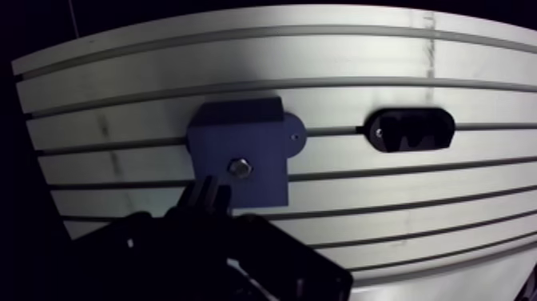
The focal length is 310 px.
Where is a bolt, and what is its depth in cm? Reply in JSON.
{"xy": [239, 168], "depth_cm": 23.8}
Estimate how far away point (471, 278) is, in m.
0.395
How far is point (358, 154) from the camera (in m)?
0.311
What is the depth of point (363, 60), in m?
0.268
